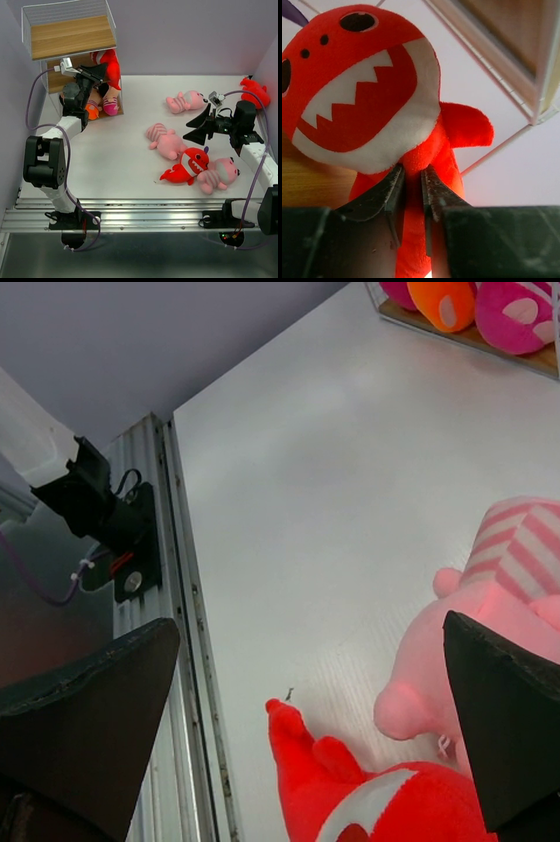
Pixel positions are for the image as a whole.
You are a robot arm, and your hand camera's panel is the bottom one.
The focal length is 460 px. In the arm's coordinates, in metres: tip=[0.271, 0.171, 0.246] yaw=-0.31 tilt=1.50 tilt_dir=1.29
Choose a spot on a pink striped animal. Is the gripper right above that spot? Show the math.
Pink striped animal: pixel (533, 586)
Going straight down, the gripper lands at: (441, 750)
Gap right in the picture ≈ 0.077 m
Gap up in the picture ≈ 0.084 m
Picture right, in the arm's axes = (cos(yaw), sin(yaw)) = (cos(-0.31), sin(-0.31)) = (0.952, -0.305)
Picture up, in the arm's axes = (-sin(yaw), cos(yaw)) = (0.305, 0.952)
Move = gap right · picture right + gap up · picture up = 0.077 · (0.952, -0.305) + 0.084 · (0.305, 0.952) = (0.099, 0.056) m
Goal = tip + move = (0.271, 0.171) + (0.099, 0.056) = (0.370, 0.227) m
Length of the move = √(0.099² + 0.056²) = 0.114 m
Lined up (within 0.02 m)? 0.114 ≥ 0.02, so no
